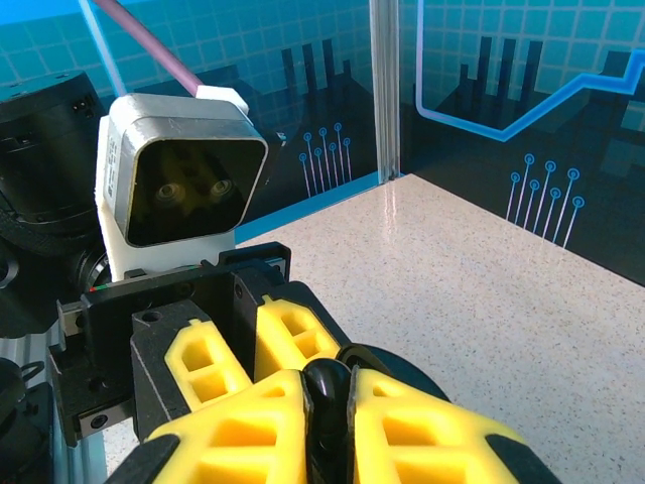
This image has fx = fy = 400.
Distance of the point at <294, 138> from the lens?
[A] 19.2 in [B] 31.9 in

B

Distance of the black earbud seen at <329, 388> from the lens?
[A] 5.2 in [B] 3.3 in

B

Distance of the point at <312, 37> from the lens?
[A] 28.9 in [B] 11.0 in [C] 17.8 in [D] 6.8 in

A

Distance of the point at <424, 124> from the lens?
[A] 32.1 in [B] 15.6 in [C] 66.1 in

A

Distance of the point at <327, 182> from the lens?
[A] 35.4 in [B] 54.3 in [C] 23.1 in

A

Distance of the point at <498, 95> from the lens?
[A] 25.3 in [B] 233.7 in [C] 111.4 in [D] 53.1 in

A

